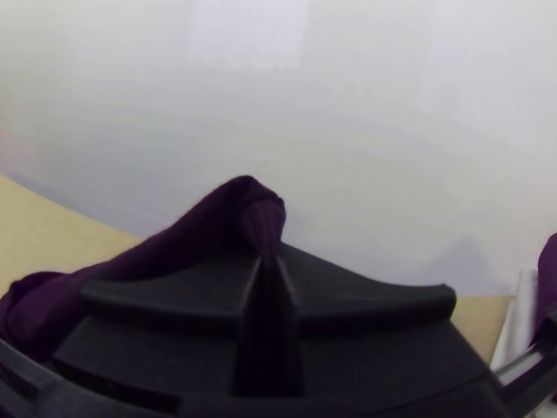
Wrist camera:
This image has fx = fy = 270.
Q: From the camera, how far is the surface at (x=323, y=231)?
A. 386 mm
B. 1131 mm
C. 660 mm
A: A
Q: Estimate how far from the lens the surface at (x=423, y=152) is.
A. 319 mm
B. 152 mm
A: A
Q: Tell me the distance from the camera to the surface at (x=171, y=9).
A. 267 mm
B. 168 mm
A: A
